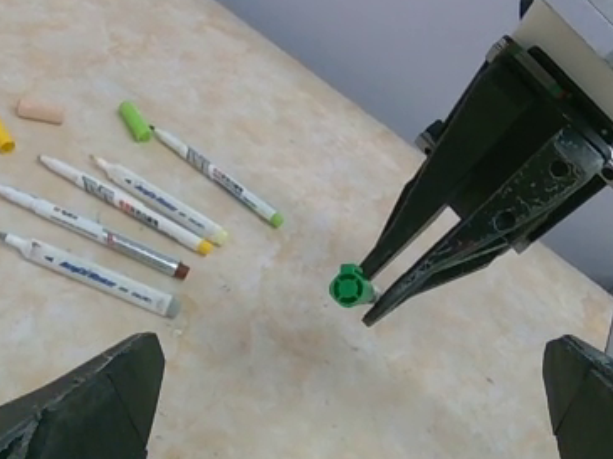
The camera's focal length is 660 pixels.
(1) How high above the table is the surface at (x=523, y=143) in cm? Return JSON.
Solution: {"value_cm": 21.0}
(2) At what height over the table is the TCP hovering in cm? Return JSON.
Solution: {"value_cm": 19.5}
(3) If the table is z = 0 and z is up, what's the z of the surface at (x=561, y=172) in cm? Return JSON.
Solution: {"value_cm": 21.4}
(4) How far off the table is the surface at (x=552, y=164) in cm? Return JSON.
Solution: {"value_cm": 21.4}
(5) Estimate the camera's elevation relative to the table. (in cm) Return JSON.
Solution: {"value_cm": 29.1}
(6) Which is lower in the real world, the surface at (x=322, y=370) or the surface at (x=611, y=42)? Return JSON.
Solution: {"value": "surface at (x=322, y=370)"}
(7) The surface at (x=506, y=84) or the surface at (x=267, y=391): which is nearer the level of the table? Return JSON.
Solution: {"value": "surface at (x=267, y=391)"}
